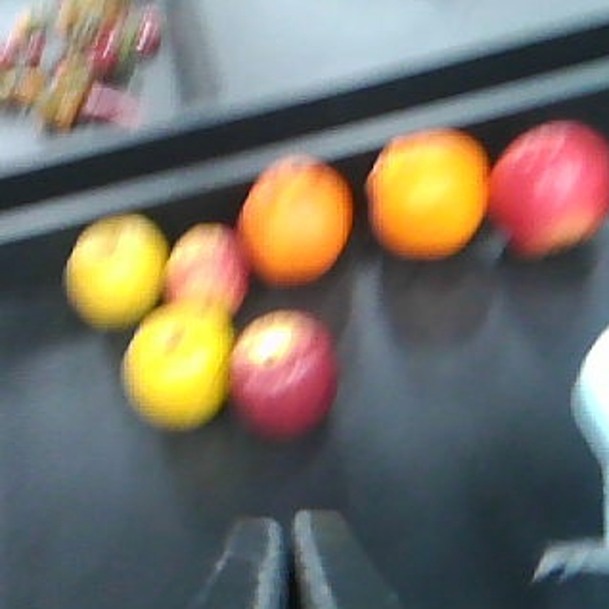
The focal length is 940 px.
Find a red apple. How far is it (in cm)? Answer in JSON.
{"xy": [556, 177], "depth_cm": 72.2}
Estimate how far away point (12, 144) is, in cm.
105.3
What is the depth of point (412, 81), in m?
0.906
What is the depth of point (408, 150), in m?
0.765
